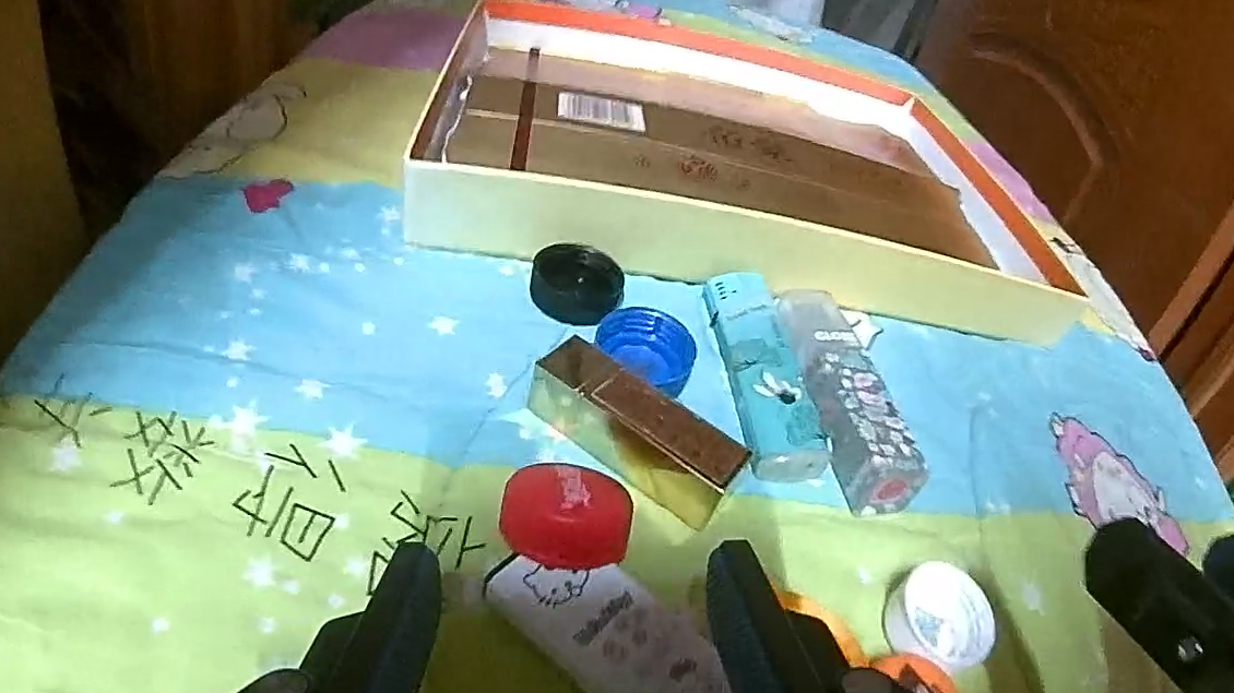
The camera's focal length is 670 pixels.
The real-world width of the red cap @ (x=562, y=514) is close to 2.9 cm.
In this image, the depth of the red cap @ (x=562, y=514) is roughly 14.3 cm.
